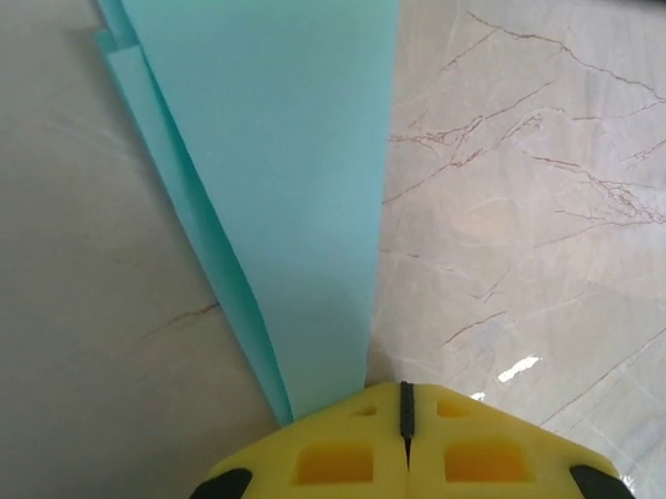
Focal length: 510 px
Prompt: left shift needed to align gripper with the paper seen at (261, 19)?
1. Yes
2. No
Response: 1

